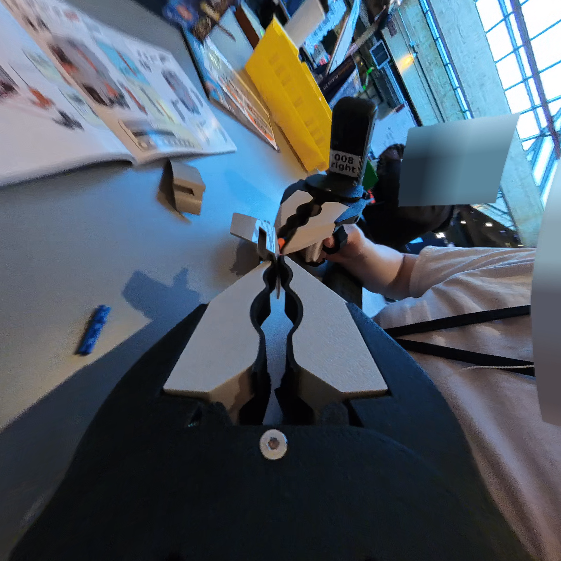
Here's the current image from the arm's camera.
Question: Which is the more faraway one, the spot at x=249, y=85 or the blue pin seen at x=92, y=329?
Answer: spot at x=249, y=85

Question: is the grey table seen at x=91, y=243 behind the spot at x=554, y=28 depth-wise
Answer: no

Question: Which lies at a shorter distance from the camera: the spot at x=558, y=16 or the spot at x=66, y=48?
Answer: spot at x=66, y=48

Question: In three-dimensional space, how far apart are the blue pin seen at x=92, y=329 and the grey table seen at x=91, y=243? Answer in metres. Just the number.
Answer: 0.050

